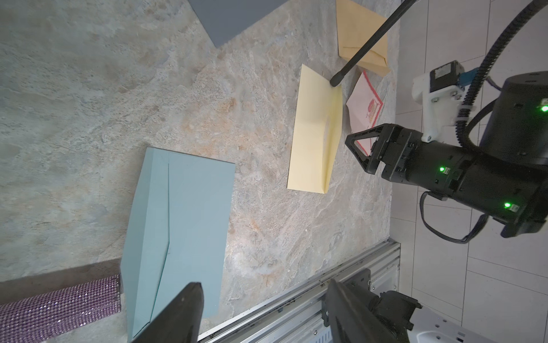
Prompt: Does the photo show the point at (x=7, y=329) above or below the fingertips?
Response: below

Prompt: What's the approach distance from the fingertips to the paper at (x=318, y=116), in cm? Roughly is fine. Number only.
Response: 34

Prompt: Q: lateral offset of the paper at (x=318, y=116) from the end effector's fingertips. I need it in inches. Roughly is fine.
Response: right 4

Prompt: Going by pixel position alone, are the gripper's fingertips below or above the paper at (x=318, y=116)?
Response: below

